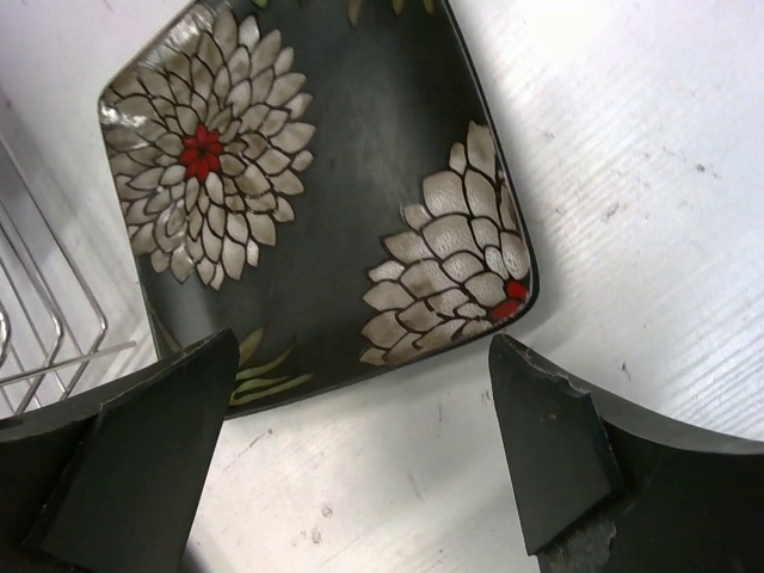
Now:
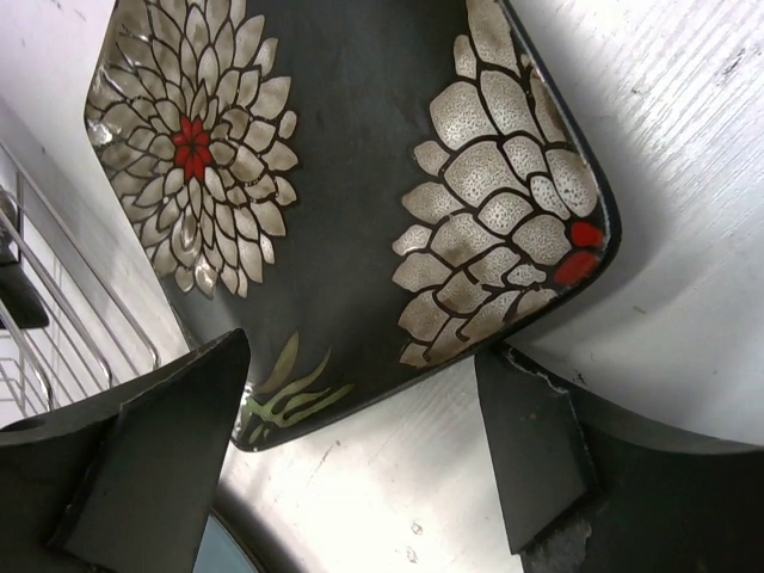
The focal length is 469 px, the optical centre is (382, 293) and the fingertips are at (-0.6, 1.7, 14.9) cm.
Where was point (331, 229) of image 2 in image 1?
[318, 249]
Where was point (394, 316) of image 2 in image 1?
[358, 326]
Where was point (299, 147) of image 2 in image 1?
[307, 180]
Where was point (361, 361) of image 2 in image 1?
[321, 357]
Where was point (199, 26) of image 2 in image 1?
[243, 63]
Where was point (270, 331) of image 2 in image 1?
[235, 322]
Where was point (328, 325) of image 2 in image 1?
[295, 324]
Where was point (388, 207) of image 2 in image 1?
[372, 243]
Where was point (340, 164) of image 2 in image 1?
[341, 202]
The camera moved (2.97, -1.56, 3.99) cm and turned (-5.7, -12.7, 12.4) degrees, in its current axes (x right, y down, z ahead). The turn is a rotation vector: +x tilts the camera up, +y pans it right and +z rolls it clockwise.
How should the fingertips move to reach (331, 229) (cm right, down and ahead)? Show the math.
In image 1: (318, 249)
Lens distortion: small
Without the rotation = (318, 249) rotated by (5.7, 12.7, -12.4) degrees = (408, 206)
Shift in x = 408 - 331 = 77 px
Pixels from centre = 408 - 382 = 26 px
Depth = (focal length * move right - pixels from centre * move ahead) / shift = (469 * 2.97 - 26 * 3.99) / 77 = (1392.93 - 103.74) / 77 = 1289.19 / 77 = 16.7 cm
Right of the camera = (x - centre x) * depth / focal length = (331 - 382) * 16.7 / 469 = -1.8 cm
Down from the camera = (y - centre y) * depth / focal length = (229 - 293) * 16.7 / 469 = -2.3 cm
From the fingertips = (right, down, depth) - fingertips = (-1.8, -2.3, 16.7) - (-0.6, 1.7, 14.9) = (-1.2, -4.0, 1.8) cm
Between the fingers? no
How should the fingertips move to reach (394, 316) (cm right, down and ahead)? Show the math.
In image 1: (358, 326)
Lens distortion: small
Without the rotation = (358, 326) rotated by (5.7, 12.7, -12.4) degrees = (465, 273)
Shift in x = 465 - 394 = 71 px
Pixels from centre = 465 - 382 = 83 px
Depth = (focal length * move right - pixels from centre * move ahead) / shift = (469 * 2.97 - 83 * 3.99) / 71 = (1392.93 - 331.17) / 71 = 1061.76 / 71 = 15.0 cm
Right of the camera = (x - centre x) * depth / focal length = (394 - 382) * 15.0 / 469 = 0.4 cm
Down from the camera = (y - centre y) * depth / focal length = (316 - 293) * 15.0 / 469 = 0.7 cm
From the fingertips = (right, down, depth) - fingertips = (0.4, 0.7, 15.0) - (-0.6, 1.7, 14.9) = (1.0, -1.0, 0.1) cm
Between the fingers? maybe
